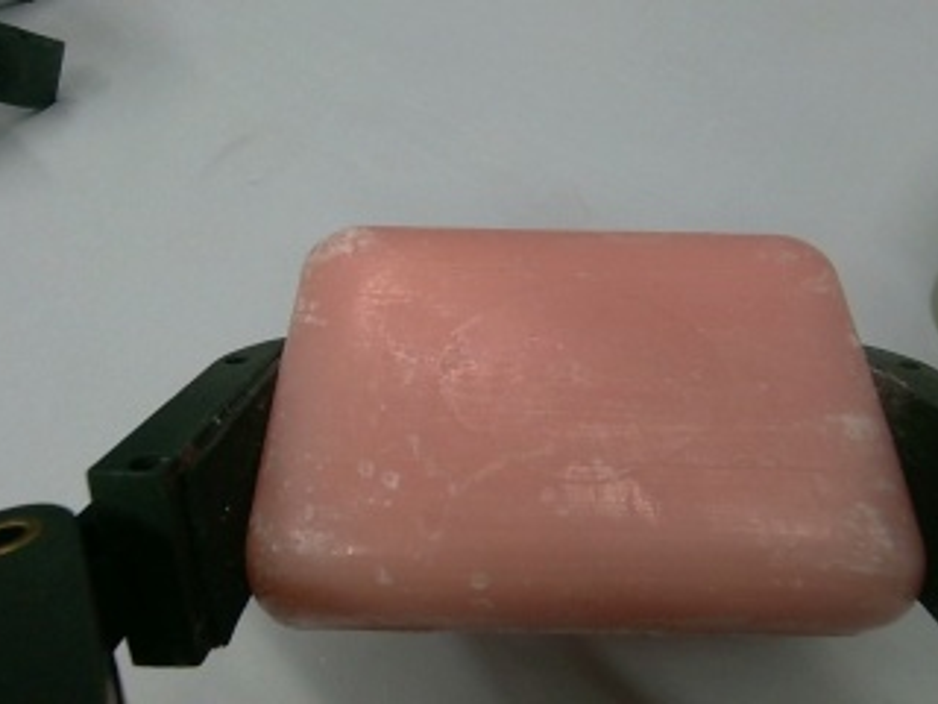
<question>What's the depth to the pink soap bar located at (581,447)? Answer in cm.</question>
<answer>Roughly 7.0 centimeters from the viewpoint.</answer>
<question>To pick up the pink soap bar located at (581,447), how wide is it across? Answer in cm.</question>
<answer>I'd say 4.9 centimeters.</answer>
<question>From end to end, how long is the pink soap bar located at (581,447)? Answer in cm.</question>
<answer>close to 7.1 centimeters</answer>
